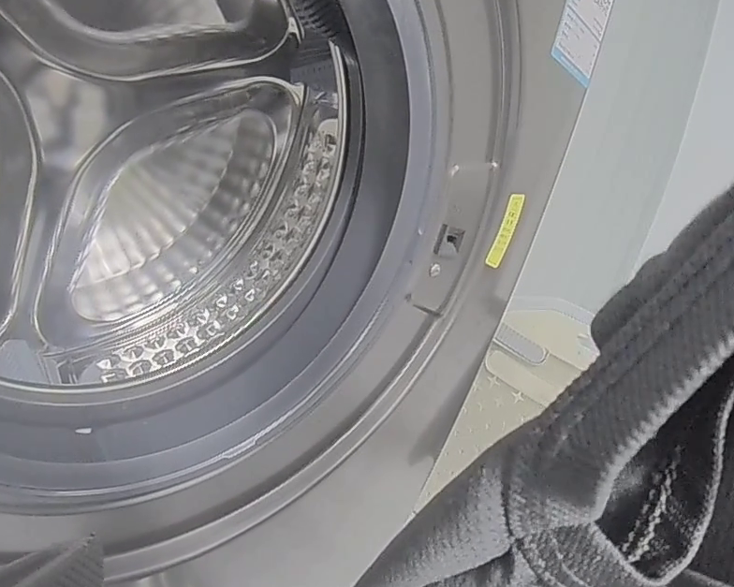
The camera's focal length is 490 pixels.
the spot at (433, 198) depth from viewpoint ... 288 millimeters
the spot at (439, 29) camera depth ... 240 millimeters
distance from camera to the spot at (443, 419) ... 401 millimeters
